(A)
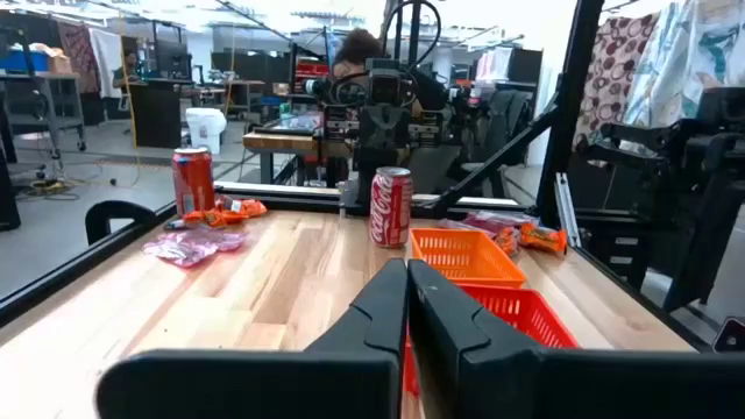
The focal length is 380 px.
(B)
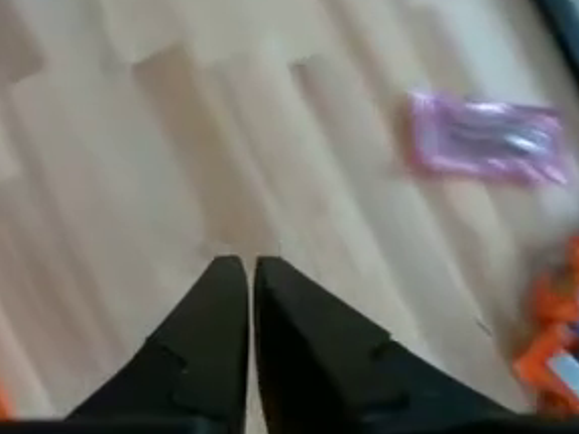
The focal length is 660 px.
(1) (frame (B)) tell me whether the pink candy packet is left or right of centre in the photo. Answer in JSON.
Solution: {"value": "right"}
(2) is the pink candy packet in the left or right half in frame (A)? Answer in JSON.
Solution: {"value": "left"}
